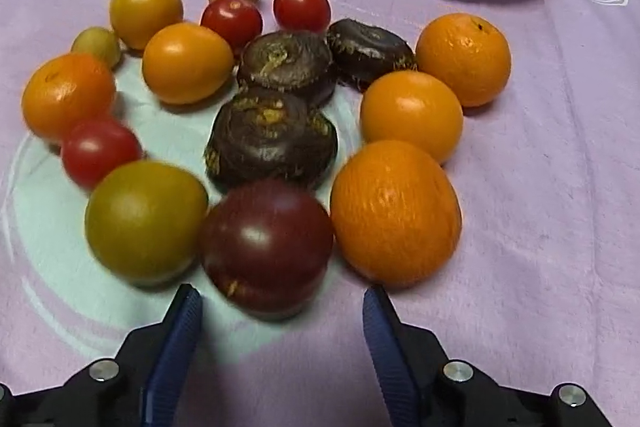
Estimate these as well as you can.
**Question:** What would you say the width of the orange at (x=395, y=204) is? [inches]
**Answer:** 1.5 in

